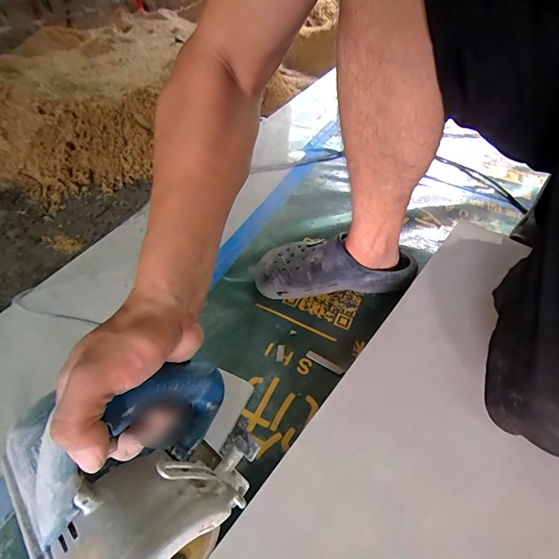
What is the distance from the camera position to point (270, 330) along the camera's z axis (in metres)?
0.490

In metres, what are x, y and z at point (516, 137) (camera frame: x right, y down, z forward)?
(0.262, -0.157, 0.357)

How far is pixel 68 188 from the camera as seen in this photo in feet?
2.628

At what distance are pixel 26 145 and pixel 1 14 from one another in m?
0.912

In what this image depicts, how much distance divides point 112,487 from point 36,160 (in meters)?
0.884

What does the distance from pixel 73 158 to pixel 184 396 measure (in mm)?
818

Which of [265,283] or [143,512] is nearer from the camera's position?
[143,512]

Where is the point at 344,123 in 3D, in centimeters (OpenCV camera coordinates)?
(6.9, -16.4, 33.9)

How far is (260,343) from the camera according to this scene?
475 millimetres

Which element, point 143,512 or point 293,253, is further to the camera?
point 293,253

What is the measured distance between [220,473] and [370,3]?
1.252 feet

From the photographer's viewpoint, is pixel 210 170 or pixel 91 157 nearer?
pixel 210 170

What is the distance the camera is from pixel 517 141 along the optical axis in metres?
0.360

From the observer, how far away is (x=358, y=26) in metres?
0.254

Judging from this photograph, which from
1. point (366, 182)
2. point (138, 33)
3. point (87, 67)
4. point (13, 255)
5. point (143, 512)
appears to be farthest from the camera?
point (138, 33)

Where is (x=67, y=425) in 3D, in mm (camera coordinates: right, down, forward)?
(-117, 81, 179)

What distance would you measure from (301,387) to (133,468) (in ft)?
0.770

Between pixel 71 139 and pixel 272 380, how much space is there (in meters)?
0.807

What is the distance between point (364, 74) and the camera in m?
0.282

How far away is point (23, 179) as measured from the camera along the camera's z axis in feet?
2.667

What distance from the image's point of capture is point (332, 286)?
524mm

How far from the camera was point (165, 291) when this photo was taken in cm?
23.3

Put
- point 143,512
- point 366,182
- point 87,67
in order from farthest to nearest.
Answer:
point 87,67
point 366,182
point 143,512
